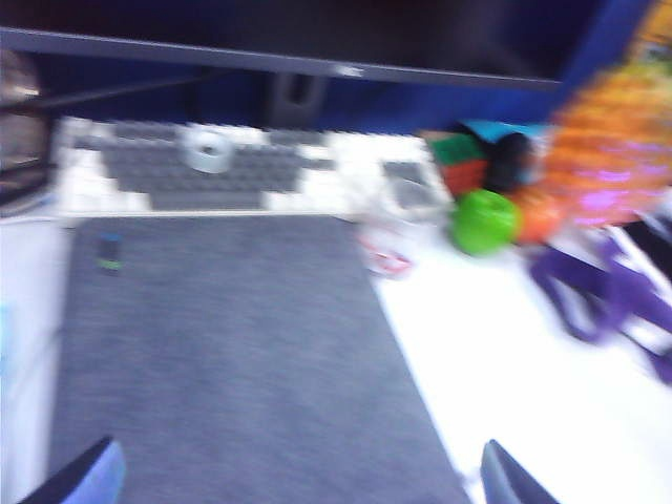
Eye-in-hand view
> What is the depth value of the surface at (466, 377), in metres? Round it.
Around 0.46 metres.
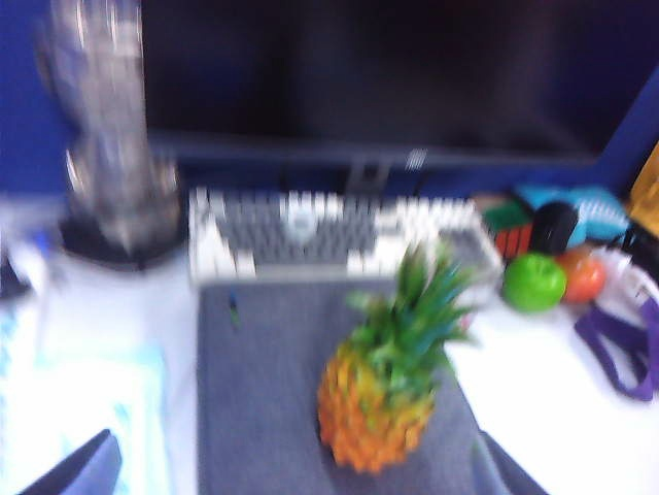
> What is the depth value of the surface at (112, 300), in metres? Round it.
Around 0.53 metres.
